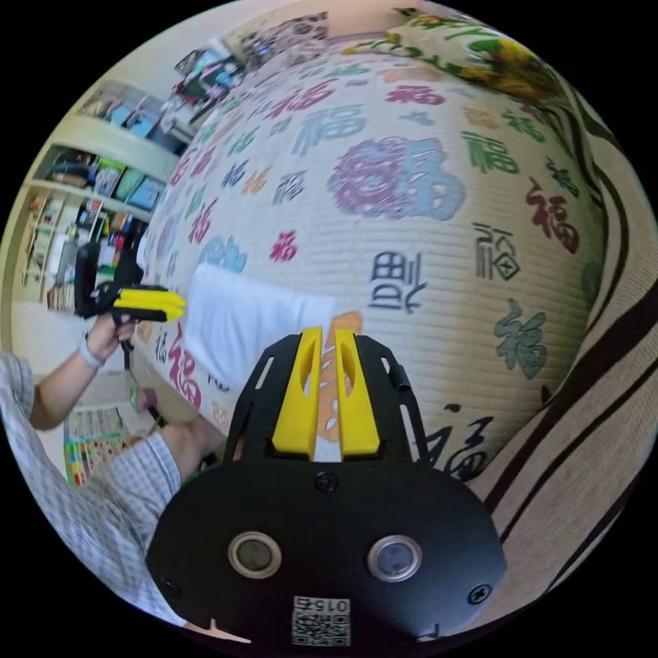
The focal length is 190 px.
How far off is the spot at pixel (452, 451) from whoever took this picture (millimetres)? 176
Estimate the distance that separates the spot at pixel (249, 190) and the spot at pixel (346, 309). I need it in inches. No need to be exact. 12
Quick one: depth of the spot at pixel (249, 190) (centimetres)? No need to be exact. 30
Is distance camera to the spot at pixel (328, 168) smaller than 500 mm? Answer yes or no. Yes.
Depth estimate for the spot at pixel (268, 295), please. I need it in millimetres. 255
